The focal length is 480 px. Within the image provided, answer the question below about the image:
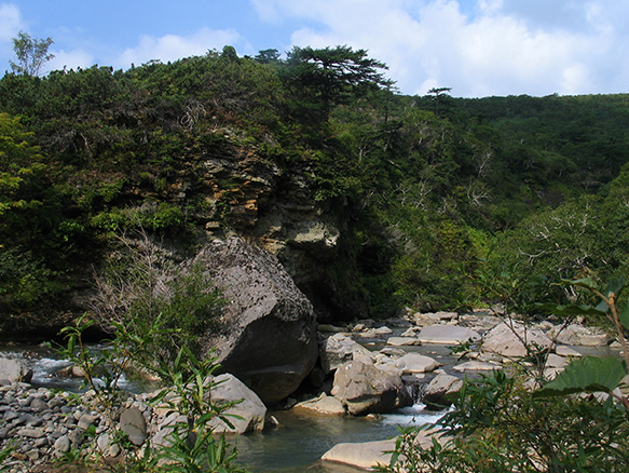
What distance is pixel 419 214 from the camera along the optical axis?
40.7 metres

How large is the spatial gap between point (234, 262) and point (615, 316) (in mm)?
11644

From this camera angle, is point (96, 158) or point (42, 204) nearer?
point (42, 204)

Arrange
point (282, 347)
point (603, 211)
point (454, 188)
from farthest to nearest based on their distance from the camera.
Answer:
point (454, 188) > point (603, 211) > point (282, 347)

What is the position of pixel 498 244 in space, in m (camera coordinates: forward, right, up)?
(41.19, 15.64, -0.69)

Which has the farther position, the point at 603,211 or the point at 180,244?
the point at 603,211

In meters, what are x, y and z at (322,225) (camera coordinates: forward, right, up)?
(24.20, 0.38, 0.57)

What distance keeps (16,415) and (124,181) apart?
13481mm

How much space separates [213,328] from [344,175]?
15.9 meters

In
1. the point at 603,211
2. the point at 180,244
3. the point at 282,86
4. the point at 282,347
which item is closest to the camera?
the point at 282,347

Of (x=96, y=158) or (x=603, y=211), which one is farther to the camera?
(x=603, y=211)

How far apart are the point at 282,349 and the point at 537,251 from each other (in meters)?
23.8

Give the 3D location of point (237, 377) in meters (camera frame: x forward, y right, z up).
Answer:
(10.65, -1.69, -3.11)

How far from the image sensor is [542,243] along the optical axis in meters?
30.9

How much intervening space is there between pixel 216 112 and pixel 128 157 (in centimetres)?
495

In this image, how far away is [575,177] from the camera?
59.7 m

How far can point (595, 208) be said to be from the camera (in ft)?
122

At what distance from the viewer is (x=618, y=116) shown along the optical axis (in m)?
78.8

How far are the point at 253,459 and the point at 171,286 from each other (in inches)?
194

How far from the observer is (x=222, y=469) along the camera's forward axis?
68.3 inches

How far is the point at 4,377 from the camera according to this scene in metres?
10.0

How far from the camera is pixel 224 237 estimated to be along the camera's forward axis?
21.1 m

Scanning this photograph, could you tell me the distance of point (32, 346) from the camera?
16776 millimetres
